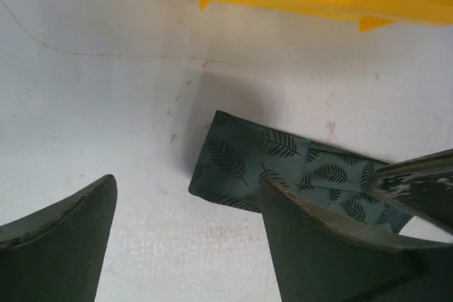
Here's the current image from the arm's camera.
- Quick one: lateral offset from the jaws to the roll at 249,160?
- Estimate: 0.042 meters to the right.
- Along the approach direction, how far is the roll at 249,160 past the fingertips?
- The roll at 249,160 is 0.028 meters ahead.
